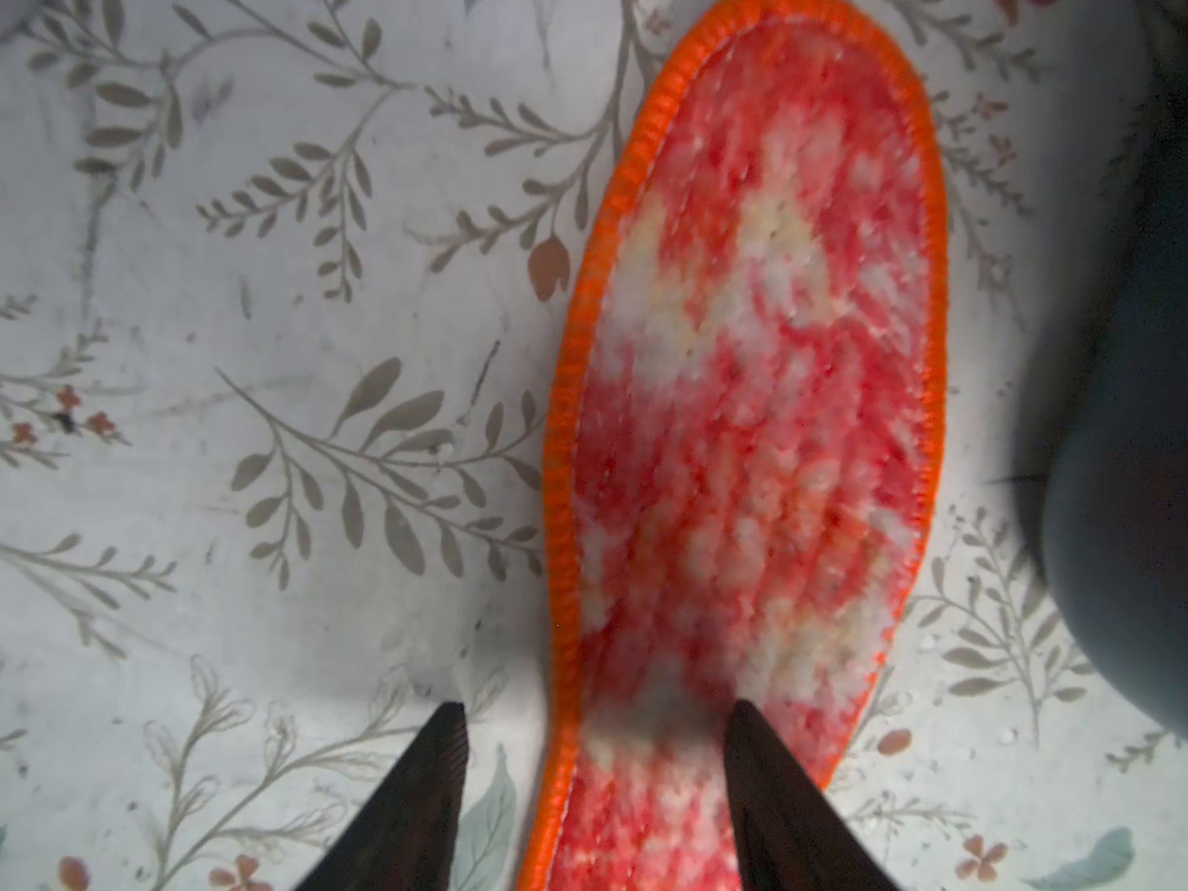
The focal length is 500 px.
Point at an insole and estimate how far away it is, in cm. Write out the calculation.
Location: (749, 400)
Edges: (547, 437), (939, 461)
Span in pixels = √((939 - 547)² + (461 - 437)²) = 393 px
Physical span ≈ 7.8 cm
Depth = focal length × physical span / span in pixels = 500 × 7.8 / 393 = 9.9 cm
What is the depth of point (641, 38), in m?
0.087
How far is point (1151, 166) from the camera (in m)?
0.097
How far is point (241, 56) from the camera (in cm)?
8.4
